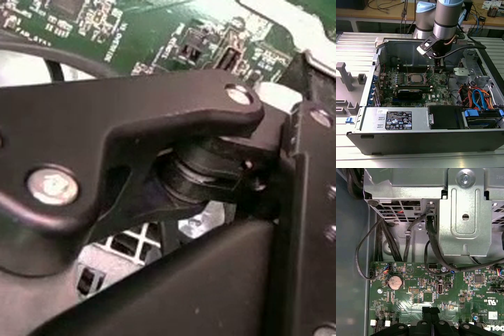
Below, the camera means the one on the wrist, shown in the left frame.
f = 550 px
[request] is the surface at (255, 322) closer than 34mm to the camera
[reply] No.
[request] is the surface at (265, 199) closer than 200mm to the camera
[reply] Yes.
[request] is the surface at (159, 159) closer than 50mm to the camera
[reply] No.
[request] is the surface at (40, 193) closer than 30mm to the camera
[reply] No.
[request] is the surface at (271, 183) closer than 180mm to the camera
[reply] Yes.
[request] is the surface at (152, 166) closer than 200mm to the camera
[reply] Yes.
